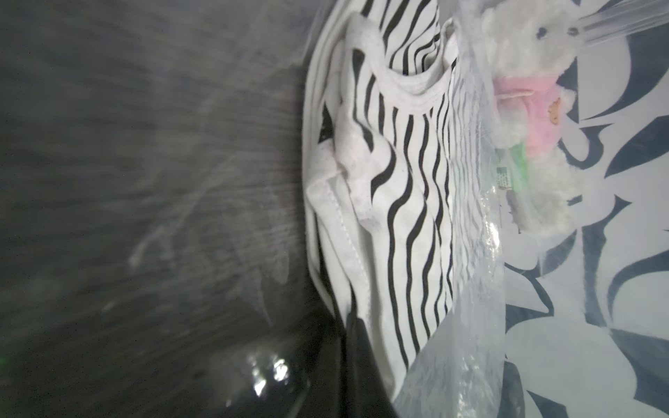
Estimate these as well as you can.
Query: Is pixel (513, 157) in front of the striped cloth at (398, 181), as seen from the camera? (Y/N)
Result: N
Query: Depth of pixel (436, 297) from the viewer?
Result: Maybe 15.7 cm.
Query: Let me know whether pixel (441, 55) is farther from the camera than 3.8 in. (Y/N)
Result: Y
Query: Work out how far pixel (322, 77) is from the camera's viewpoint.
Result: 8.4 cm from the camera.
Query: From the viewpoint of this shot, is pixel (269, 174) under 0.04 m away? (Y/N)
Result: N
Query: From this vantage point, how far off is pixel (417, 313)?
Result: That's 13.2 cm.
